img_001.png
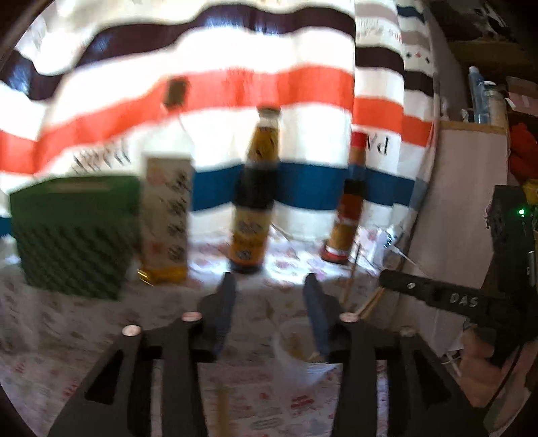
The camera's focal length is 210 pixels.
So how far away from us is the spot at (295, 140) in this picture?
About 10.2 inches.
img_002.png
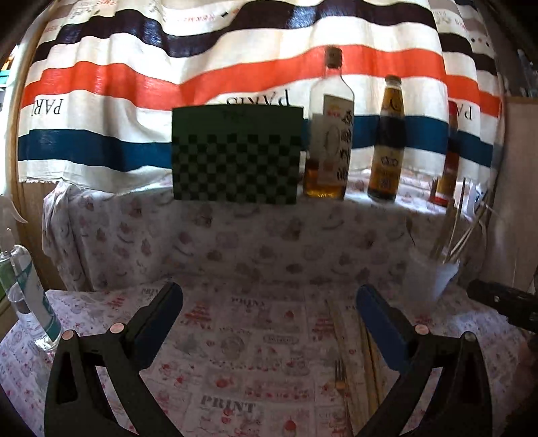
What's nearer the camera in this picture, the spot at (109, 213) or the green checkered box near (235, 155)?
The green checkered box near (235, 155).
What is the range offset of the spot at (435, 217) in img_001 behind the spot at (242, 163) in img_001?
About 1.7 inches.
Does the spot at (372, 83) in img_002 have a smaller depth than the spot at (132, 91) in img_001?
No.
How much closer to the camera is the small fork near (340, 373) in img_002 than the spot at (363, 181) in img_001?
6.7 inches.
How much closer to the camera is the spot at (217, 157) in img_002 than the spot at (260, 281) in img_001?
1.6 inches.
